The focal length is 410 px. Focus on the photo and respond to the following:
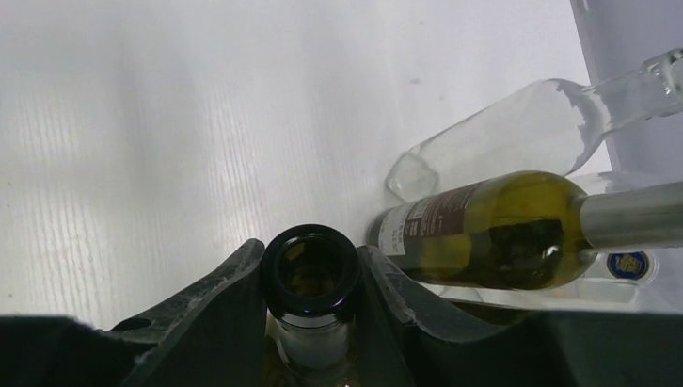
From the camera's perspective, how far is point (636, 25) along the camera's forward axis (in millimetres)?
540

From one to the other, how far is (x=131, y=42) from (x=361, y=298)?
1.202 ft

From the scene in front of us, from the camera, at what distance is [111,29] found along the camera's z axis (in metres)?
0.355

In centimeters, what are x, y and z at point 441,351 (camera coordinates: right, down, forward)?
(1.0, 1.6, 4.2)

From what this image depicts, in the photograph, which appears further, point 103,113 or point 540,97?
point 103,113

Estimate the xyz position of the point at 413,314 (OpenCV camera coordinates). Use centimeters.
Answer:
(1.5, 2.5, 8.3)

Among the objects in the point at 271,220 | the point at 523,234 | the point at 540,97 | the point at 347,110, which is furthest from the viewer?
the point at 347,110

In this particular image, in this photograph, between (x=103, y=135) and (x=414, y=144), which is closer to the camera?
(x=103, y=135)

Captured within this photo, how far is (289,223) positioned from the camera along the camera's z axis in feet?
1.248

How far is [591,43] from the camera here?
0.572 m

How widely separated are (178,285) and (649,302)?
0.376 m

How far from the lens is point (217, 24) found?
1.279 ft

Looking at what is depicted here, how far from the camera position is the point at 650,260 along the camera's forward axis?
323 millimetres

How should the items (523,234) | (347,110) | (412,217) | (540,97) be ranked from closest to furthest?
(523,234) < (540,97) < (412,217) < (347,110)

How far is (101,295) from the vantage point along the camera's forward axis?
1.037ft

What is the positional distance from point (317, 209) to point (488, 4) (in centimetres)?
34.5

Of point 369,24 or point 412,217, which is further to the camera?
point 369,24

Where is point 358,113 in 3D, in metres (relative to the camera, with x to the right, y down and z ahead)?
(0.017, -0.083, 0.425)

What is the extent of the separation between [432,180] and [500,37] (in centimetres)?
26.2

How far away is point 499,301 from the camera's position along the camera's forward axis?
44.6cm

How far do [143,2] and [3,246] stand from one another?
9.59 inches

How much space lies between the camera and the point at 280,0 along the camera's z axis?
1.368ft

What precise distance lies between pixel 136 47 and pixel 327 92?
0.184 m
